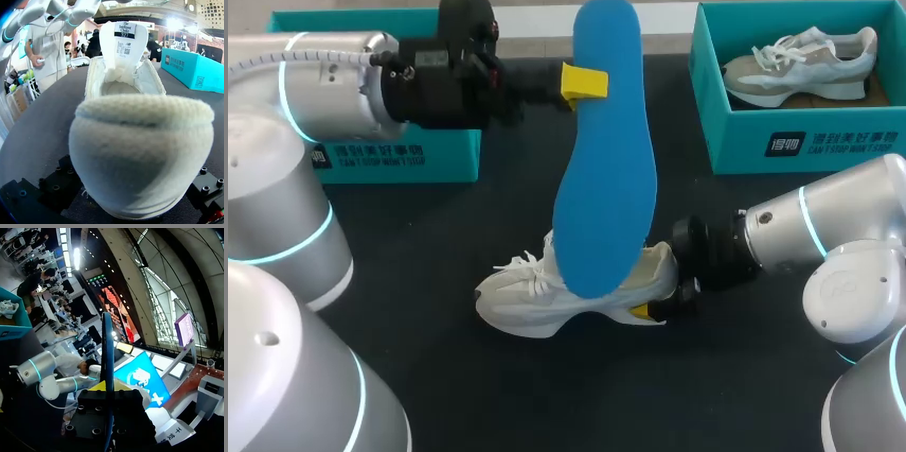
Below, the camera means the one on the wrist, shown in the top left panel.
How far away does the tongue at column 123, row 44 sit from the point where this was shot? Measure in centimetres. 12.1 cm.
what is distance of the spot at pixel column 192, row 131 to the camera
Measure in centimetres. 3.4 cm.
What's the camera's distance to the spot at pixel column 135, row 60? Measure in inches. 5.1 in.
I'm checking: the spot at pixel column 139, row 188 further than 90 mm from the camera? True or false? False.
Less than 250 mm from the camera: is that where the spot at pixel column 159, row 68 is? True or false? False.
